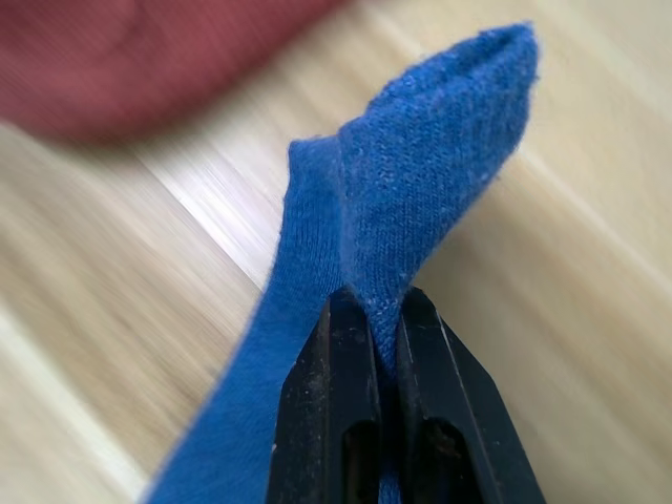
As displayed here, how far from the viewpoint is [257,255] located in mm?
137

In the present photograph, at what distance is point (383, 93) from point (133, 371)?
11.6cm

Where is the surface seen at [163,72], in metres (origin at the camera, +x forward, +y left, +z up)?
(0.140, 0.060, 0.061)

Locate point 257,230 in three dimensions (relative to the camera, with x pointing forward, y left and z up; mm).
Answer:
(139, 27, 6)

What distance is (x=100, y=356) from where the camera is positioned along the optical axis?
134mm

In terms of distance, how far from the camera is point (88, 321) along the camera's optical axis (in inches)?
5.35

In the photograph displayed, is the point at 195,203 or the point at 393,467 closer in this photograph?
the point at 393,467

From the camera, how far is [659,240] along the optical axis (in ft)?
0.443

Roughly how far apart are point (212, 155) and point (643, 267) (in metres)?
0.151

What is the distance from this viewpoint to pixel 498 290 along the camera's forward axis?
132mm

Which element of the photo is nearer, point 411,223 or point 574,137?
point 411,223

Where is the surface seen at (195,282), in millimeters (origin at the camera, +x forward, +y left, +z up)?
(136, 47, -11)

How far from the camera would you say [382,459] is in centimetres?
6.5

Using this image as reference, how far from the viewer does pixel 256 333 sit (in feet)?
0.417

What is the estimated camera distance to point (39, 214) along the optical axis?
14.3 centimetres

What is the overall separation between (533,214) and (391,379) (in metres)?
0.093

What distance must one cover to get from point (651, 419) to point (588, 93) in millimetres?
111

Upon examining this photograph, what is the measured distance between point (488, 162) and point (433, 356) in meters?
0.035

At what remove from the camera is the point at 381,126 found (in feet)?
0.227

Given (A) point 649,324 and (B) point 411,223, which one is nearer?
(B) point 411,223

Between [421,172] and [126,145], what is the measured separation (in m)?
0.121
